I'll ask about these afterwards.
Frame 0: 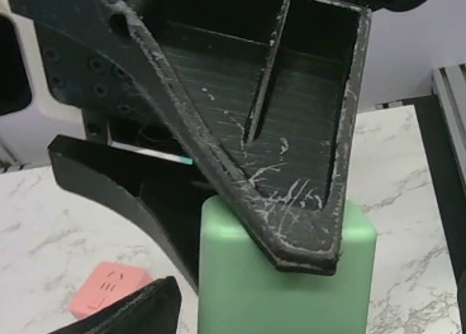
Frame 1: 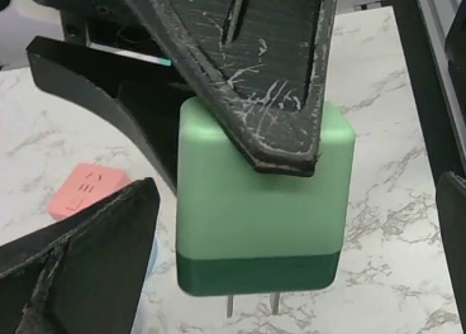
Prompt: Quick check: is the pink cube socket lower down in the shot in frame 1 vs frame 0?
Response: no

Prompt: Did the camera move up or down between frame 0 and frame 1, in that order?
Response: down

